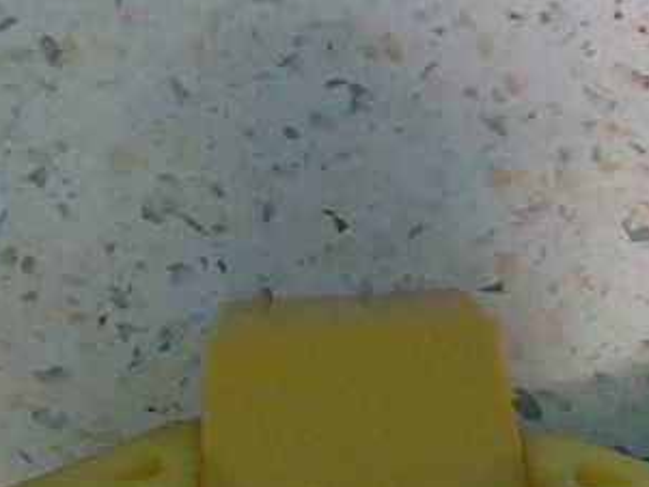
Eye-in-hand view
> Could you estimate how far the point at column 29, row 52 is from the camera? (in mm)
About 97mm from the camera.
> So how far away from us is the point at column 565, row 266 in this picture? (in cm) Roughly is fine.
Depth: 11cm.
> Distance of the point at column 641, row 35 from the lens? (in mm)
It's about 102mm away.
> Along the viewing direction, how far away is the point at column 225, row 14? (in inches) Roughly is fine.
Maybe 4in.
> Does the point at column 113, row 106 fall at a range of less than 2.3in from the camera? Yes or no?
No.
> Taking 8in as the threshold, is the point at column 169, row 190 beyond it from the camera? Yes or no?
No.
